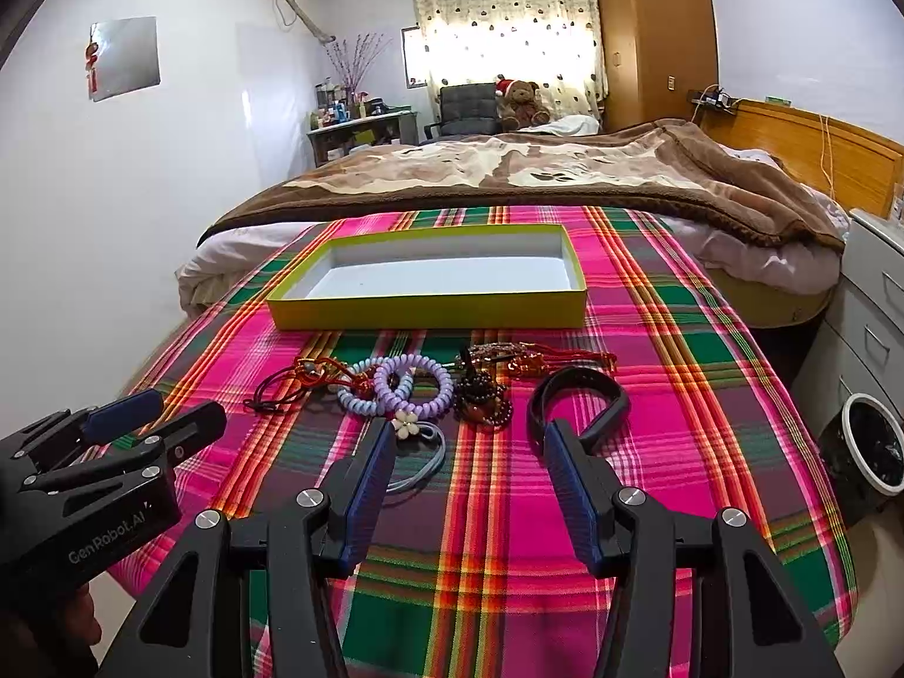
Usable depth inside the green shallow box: 0.031 metres
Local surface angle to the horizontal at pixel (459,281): 0°
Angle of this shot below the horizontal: 37°
